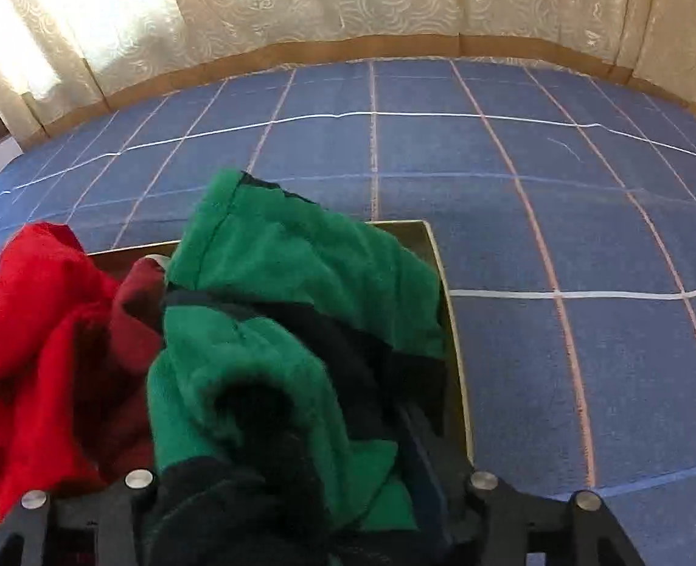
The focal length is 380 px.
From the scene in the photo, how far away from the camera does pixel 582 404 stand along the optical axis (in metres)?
0.12

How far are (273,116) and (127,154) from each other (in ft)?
0.51

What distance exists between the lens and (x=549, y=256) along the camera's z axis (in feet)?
0.56

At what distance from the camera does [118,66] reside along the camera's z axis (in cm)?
37.0

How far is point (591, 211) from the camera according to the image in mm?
188

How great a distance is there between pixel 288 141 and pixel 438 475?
0.837 ft

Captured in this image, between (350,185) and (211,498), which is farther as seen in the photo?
(350,185)

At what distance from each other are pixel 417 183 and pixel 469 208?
0.04m

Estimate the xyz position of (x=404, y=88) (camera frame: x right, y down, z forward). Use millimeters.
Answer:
(55, -178, 308)

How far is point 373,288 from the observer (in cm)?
10.2

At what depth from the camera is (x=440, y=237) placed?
187mm

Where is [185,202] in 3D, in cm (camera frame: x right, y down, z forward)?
(-11.0, -5.7, 23.7)

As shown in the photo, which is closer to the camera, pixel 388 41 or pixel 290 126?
pixel 290 126

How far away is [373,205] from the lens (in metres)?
0.21

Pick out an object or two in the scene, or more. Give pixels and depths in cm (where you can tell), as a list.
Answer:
- blue checked cloth [578, 184]: 20.5 cm
- red garment [31, 348]: 7.7 cm
- green-and-black garment [280, 366]

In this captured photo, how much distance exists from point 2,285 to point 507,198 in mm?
239

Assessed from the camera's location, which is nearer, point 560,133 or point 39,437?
point 39,437

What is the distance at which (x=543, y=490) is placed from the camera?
105mm
